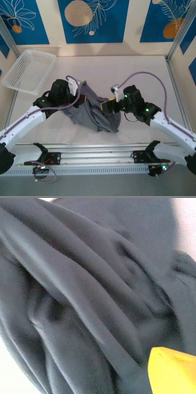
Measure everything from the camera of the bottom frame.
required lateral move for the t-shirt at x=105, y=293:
right
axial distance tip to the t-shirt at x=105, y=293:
3.3 inches
